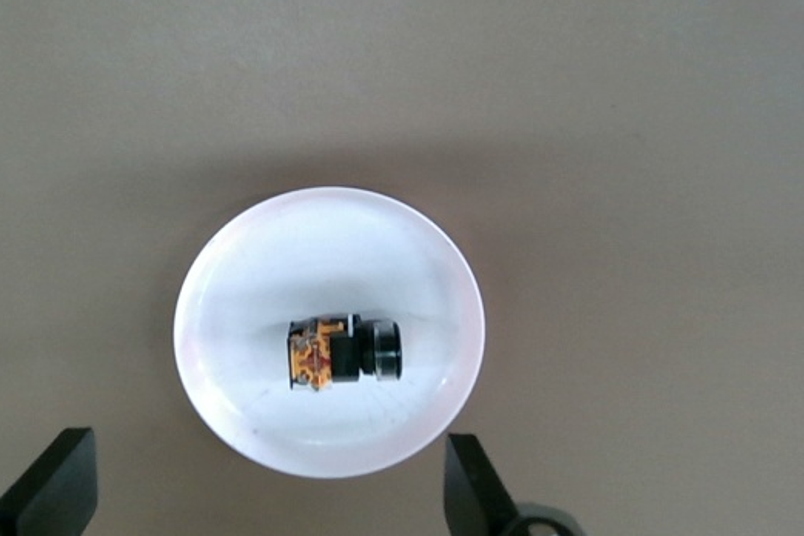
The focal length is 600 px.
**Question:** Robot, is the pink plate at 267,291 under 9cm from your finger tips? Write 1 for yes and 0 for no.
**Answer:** 0

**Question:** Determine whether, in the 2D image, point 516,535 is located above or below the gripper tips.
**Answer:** below

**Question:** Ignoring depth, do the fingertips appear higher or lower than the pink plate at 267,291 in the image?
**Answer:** lower

